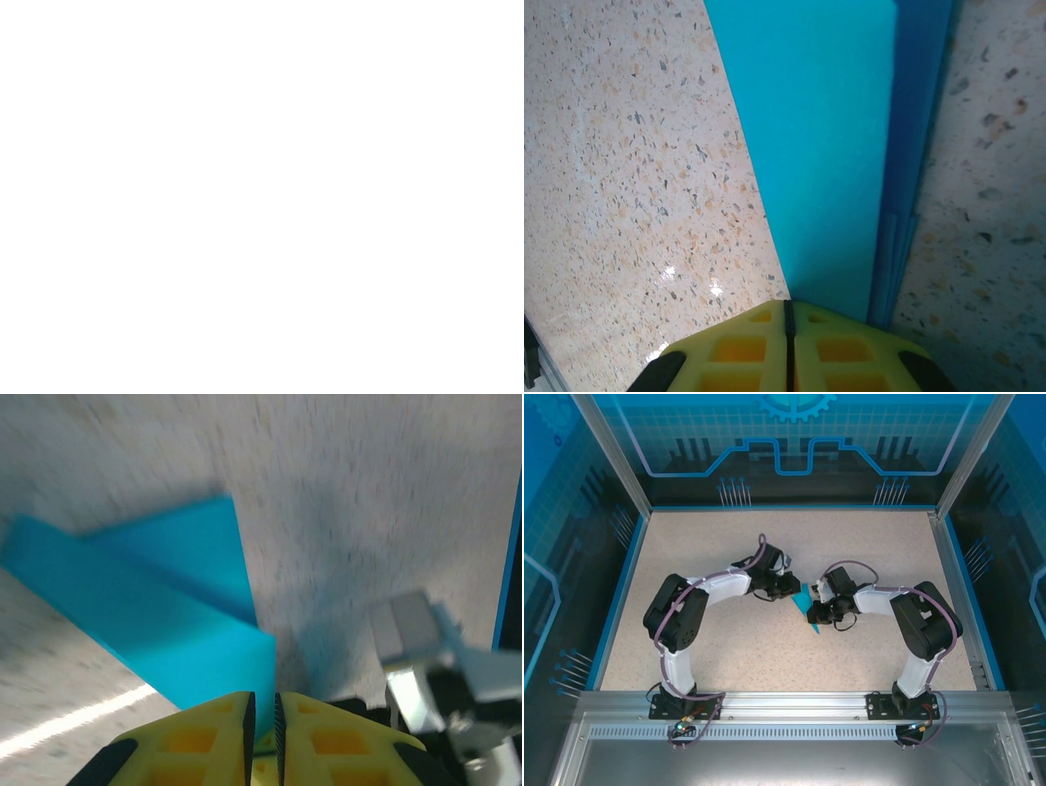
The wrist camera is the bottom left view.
From where this photo was taken, how far away is the surface at (x=351, y=450), in m?

0.185

What's the spatial distance between the folded paper at (x=163, y=622) and the surface at (x=351, y=450), in m?

0.145

What's the depth to the folded paper at (x=163, y=622), in m?

0.124

hey which is further back, the surface at (x=509, y=632) or the surface at (x=92, y=713)

surface at (x=509, y=632)

Is the surface at (x=119, y=577) or the surface at (x=19, y=448) the nearer one?

surface at (x=19, y=448)

